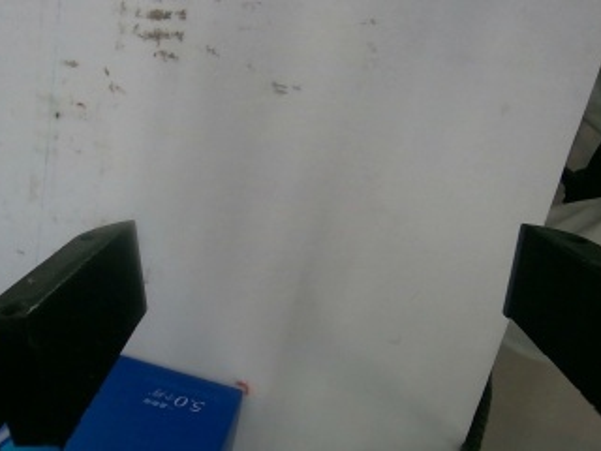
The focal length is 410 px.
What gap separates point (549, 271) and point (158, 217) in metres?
0.215

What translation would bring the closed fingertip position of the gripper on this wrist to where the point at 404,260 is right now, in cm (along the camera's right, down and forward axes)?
(5.6, 1.3, 12.8)

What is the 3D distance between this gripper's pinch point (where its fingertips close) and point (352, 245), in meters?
0.131

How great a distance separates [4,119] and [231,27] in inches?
6.03

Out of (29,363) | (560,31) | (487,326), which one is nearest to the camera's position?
(29,363)

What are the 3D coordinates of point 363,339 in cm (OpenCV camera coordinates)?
(3.8, 7.0, 25.3)

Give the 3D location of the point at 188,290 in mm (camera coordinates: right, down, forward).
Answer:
(-71, 41, 255)

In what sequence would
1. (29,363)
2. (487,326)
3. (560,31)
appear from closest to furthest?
(29,363), (560,31), (487,326)

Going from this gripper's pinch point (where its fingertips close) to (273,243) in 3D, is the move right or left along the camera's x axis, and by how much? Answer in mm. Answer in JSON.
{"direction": "left", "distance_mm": 22}

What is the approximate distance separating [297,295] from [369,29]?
15.7cm

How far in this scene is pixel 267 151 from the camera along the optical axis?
0.236 meters

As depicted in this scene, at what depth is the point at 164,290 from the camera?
10.06 inches

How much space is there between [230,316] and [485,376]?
0.529 ft

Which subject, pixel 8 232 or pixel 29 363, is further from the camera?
pixel 8 232

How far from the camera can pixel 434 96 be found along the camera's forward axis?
225mm

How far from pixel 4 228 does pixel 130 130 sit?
0.110m

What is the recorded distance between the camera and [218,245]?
24.8cm

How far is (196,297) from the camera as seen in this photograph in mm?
255

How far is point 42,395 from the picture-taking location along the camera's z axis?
0.208ft

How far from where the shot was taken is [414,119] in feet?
0.748

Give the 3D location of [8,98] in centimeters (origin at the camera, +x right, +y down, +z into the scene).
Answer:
(-18.0, -7.8, 24.2)

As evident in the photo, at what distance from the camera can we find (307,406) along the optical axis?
0.263 metres

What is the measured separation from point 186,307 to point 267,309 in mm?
52

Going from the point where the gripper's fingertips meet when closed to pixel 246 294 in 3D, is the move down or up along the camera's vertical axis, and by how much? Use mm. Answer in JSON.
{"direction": "down", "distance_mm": 35}

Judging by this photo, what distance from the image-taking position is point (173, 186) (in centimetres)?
24.4

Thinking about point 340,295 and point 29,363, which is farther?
point 340,295

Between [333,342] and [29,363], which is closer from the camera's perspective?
[29,363]
